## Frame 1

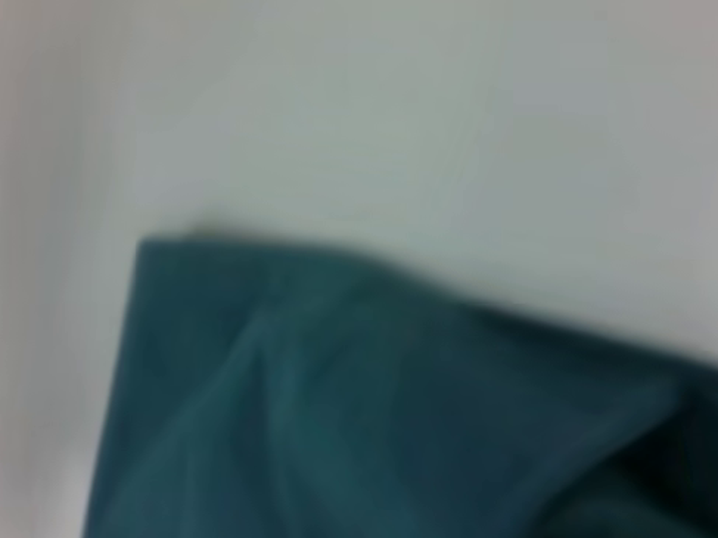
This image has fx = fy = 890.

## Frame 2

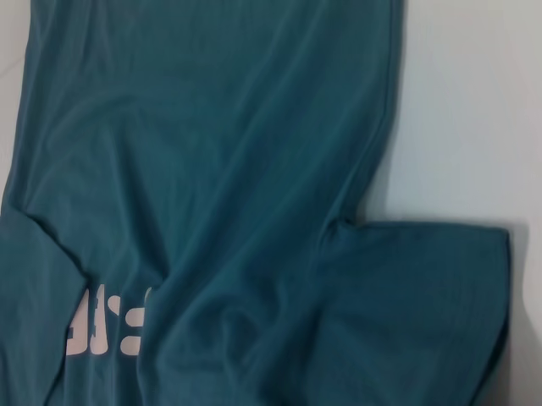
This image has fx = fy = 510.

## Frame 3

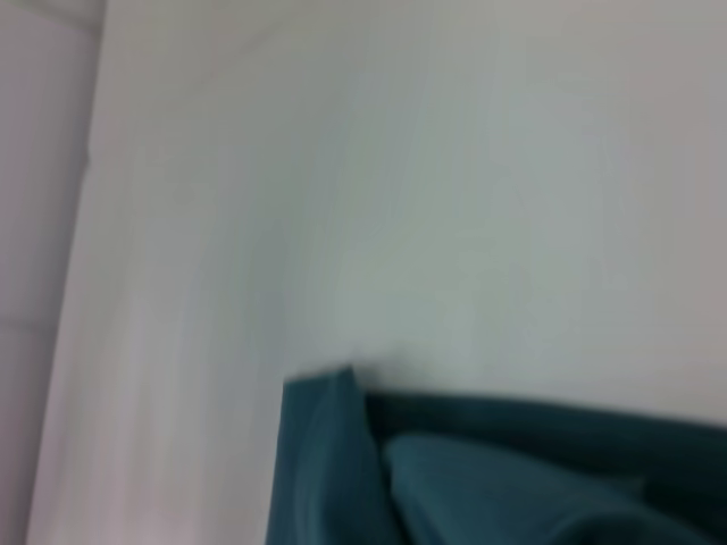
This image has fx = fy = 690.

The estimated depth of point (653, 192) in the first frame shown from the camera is 27 cm.
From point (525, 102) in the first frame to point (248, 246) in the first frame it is 13 cm.
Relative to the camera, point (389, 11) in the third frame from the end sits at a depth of 34 cm.
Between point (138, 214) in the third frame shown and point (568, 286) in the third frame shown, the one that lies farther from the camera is point (138, 214) in the third frame shown.
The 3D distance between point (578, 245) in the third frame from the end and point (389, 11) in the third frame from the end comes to 12 cm.
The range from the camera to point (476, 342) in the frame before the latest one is 21 cm.
